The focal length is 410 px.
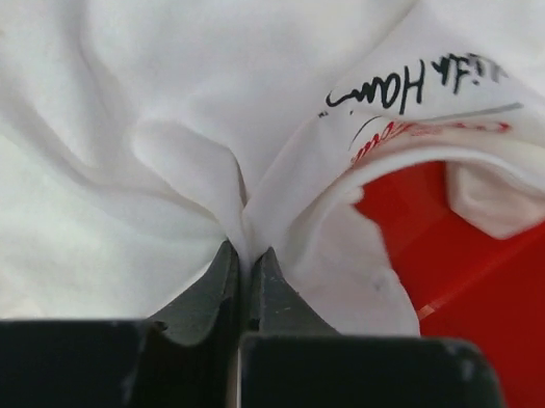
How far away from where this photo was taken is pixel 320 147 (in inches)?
5.70

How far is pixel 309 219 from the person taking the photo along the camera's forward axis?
156mm

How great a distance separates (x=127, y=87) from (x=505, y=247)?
187 mm

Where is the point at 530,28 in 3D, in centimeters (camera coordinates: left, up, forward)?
(-9.5, 6.4, 14.8)

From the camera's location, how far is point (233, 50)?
15.3 cm

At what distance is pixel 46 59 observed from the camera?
0.492ft

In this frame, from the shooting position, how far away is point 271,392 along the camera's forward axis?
30 mm

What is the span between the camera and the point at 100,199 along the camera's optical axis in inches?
6.59

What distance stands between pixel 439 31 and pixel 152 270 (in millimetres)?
144

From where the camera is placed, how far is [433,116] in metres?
0.148

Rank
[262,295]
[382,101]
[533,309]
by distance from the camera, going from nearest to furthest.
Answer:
[262,295]
[382,101]
[533,309]

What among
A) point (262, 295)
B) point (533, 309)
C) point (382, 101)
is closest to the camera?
point (262, 295)

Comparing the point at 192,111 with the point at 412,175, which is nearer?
the point at 192,111

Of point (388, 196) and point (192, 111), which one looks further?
point (388, 196)

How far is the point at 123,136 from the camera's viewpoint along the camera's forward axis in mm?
157

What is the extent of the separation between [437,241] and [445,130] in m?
0.063

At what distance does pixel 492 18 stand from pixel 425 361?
156 millimetres

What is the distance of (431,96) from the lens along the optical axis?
0.146m

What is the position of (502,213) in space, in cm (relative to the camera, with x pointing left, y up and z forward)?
(-10.4, -0.4, 18.4)

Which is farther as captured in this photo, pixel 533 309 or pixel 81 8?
pixel 533 309

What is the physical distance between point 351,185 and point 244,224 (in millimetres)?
43

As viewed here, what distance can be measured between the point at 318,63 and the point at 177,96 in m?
0.056

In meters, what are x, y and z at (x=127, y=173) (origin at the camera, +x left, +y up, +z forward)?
(0.058, 0.012, 0.161)
